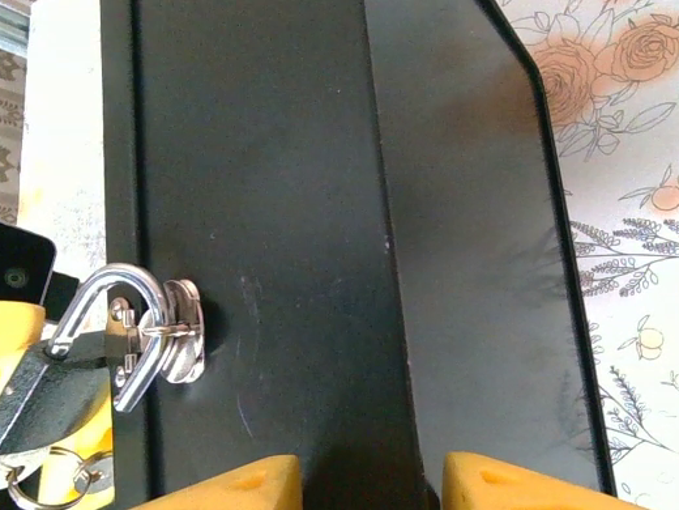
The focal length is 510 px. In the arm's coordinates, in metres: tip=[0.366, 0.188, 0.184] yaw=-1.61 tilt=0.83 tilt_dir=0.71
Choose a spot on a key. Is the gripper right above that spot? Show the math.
Key: pixel (16, 472)
Spot straight below the gripper: (372, 476)
Offset right in the image ~ -0.134 m
Offset up in the image ~ -0.014 m
Image right, in the arm's axes = (cos(yaw), sin(yaw)) = (cos(-1.61), sin(-1.61)) = (-0.039, -0.999)
Image up, in the arm's axes = (-sin(yaw), cos(yaw)) = (0.999, -0.039)
Move = offset right * image right + offset up * image up = -0.134 * (-0.039, -0.999) + (-0.014) * (0.999, -0.039) = (-0.009, 0.134) m
Target = tip + move = (0.366, 0.188) + (-0.009, 0.134) = (0.357, 0.322) m
Distance to move = sqrt((-0.009)**2 + 0.134**2) = 0.134 m
Lined up (within 0.02 m)? 0.134 >= 0.02, so no
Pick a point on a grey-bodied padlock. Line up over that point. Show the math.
Grey-bodied padlock: pixel (41, 395)
Spot straight below the gripper: (372, 476)
Offset right in the image ~ -0.080 m
Offset up in the image ~ 0.014 m
Image right, in the arm's axes = (cos(yaw), sin(yaw)) = (cos(-1.61), sin(-1.61)) = (-0.039, -0.999)
Image up, in the arm's axes = (-sin(yaw), cos(yaw)) = (0.999, -0.039)
Move = offset right * image right + offset up * image up = -0.080 * (-0.039, -0.999) + 0.014 * (0.999, -0.039) = (0.017, 0.079) m
Target = tip + move = (0.366, 0.188) + (0.017, 0.079) = (0.383, 0.267) m
Distance to move = sqrt(0.017**2 + 0.079**2) = 0.081 m
Lined up before moving (within 0.02 m)? 0.081 >= 0.02, so no
